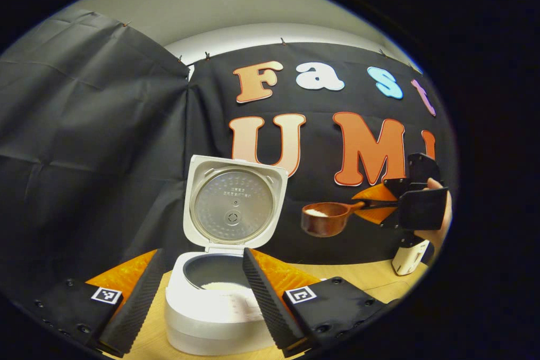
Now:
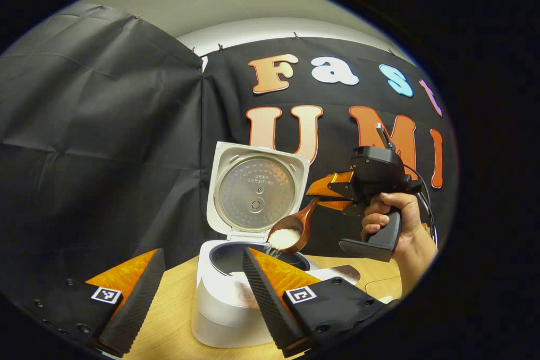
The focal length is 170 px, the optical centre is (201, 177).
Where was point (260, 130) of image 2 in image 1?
[242, 140]
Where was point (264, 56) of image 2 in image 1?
[249, 63]
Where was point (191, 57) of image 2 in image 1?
[177, 66]
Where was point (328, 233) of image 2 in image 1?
[313, 242]
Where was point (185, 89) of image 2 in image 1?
[170, 99]
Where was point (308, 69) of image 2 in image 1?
[293, 76]
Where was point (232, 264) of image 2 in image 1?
[207, 276]
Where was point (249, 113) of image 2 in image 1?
[232, 123]
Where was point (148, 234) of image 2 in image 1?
[133, 244]
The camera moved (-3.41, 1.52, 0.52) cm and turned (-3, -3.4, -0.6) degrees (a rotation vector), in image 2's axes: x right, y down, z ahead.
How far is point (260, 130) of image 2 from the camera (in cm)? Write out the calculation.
Match in image 1: (242, 140)
Lens distortion: too large to triangulate
Estimated depth ~ 70.5 cm
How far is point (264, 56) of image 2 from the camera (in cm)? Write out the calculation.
Match in image 1: (249, 63)
Lens distortion: too large to triangulate
Estimated depth ~ 74.1 cm
